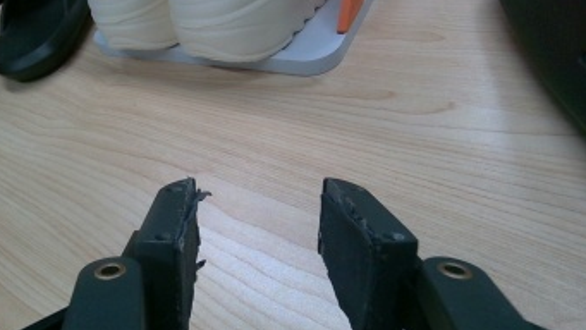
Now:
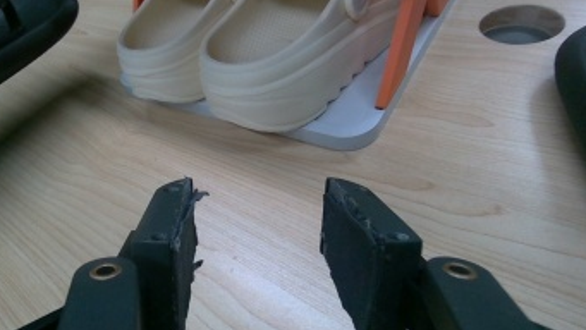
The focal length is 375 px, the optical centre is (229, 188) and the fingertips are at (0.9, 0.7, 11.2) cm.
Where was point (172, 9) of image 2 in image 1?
out of view
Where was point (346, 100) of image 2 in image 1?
[310, 30]
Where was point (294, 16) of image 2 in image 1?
out of view
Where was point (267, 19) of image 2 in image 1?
out of view
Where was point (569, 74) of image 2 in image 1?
out of view
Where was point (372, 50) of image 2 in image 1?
out of view
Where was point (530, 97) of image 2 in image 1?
[476, 11]
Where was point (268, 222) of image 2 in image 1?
[244, 142]
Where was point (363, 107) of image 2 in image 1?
[326, 34]
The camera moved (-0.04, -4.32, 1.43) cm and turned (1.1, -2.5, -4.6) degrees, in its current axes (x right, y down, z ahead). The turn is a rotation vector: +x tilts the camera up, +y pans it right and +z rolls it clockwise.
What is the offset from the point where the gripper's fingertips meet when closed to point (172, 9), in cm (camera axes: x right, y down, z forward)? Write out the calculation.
In image 1: out of view, so can't triangulate
Depth by eye ≈ 31.1 cm
Right of the camera ≈ -4.7 cm
Down from the camera ≈ -15.0 cm
Offset = (right, down, depth) - fingertips = (-4.7, -15.0, 31.1) - (0.9, 0.7, 11.2) = (-5.6, -15.7, 19.9) cm
Between the fingers? no
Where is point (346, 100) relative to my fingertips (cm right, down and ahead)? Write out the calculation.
In image 1: (310, 30)
Lens distortion: small
Corrected for the turn = (310, 30) rotated by (-1.1, 2.5, 4.6) degrees = (339, 44)
Shift in y = 44 - 100 = -56 px
Pixels from centre = 44 - 188 = -144 px
Depth = (focal length * move down - pixels from centre * move ahead) / shift = (375 * (-4.32) - (-144) * 1.43) / (-56) = (-1620 - (-205.92)) / (-56) = -1414.08 / (-56) = 25.3 cm
Right of the camera = (x - centre x) * depth / focal length = (346 - 229) * 25.3 / 375 = 7.9 cm
Down from the camera = (y - centre y) * depth / focal length = (100 - 188) * 25.3 / 375 = -5.9 cm
Offset = (right, down, depth) - fingertips = (7.9, -5.9, 25.3) - (0.9, 0.7, 11.2) = (7.0, -6.6, 14.1) cm
Between the fingers? no
